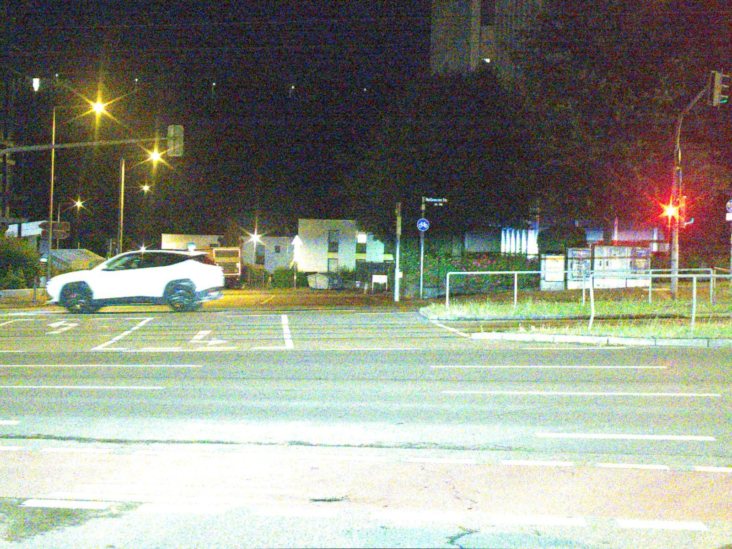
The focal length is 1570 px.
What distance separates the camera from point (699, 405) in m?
16.1

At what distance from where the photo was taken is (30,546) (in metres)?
8.27

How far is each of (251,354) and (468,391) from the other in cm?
598

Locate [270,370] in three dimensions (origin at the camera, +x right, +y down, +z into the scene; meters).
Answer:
(-1.21, 1.21, 19.86)

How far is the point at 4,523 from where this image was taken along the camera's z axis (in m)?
8.80

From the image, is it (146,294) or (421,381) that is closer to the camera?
(421,381)

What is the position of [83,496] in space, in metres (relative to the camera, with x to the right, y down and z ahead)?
(-1.77, 1.38, 9.82)

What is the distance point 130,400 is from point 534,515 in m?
7.41

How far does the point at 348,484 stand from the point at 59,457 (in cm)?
237

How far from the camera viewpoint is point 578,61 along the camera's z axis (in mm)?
54380

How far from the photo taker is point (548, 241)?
6330 cm

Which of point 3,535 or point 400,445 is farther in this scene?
point 400,445

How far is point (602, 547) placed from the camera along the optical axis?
856 centimetres

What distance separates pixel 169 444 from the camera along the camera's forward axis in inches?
498

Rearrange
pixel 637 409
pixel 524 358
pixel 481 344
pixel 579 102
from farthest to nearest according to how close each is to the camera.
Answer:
pixel 579 102
pixel 481 344
pixel 524 358
pixel 637 409

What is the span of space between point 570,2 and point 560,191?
477 inches

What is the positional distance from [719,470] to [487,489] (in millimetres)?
2309

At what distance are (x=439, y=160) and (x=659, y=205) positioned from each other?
10.3 m

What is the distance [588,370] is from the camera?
65.7ft

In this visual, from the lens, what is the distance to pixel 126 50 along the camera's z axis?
103 ft

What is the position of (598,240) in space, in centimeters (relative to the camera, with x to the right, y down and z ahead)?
(910, -130, 6133)

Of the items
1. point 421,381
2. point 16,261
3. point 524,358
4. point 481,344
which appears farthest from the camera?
point 16,261

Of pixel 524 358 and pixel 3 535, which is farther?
pixel 524 358
